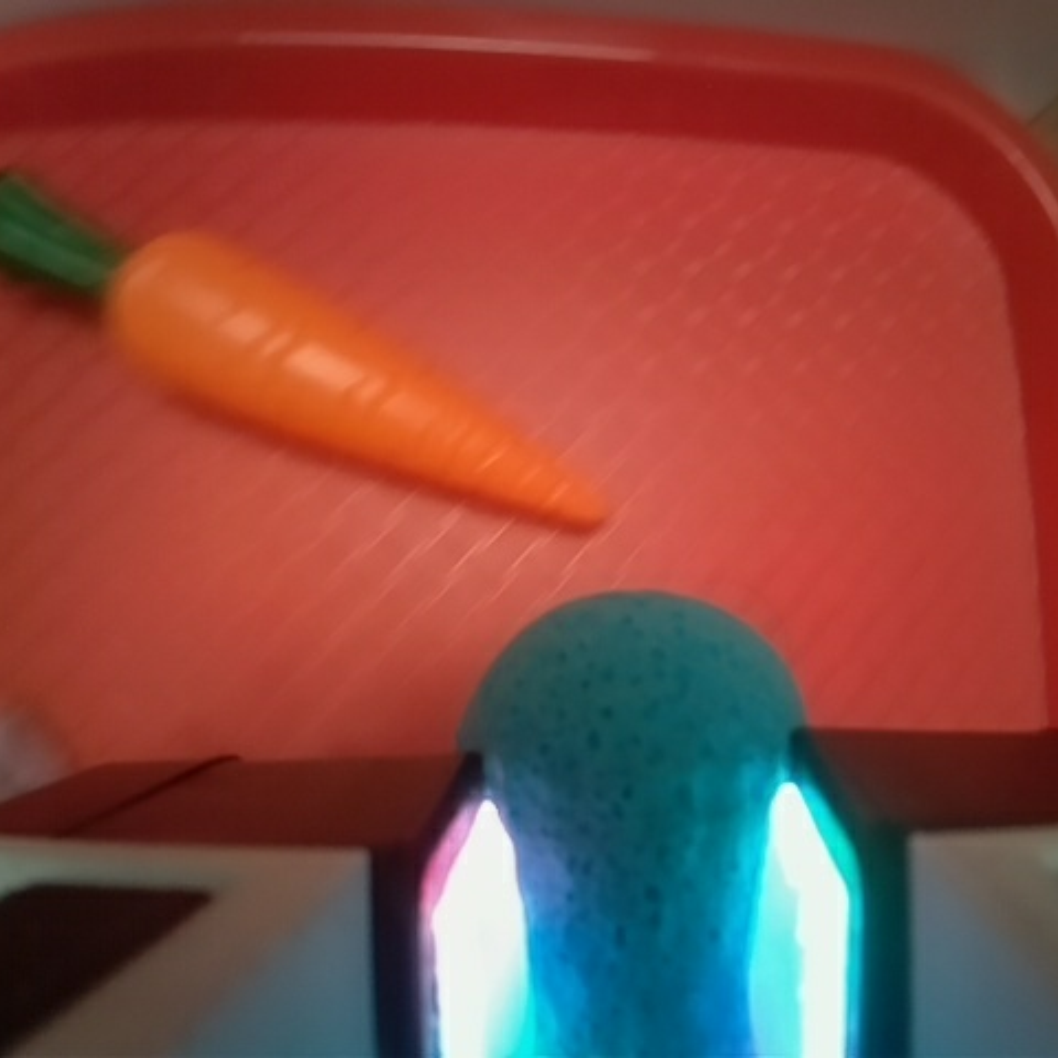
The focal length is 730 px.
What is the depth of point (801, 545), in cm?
16.9
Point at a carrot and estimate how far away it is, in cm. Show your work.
Position in the image: (327, 375)
Opposite edges: (247, 425), (323, 298)
Size in pixels = √((323 − 247)² + (425 − 298)²) = 148 px
Actual size ≈ 2.9 cm
Distance = focal length × actual size / size in pixels = 730 × 2.9 / 148 = 14.3 cm
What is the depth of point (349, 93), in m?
0.16
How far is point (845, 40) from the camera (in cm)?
16.5
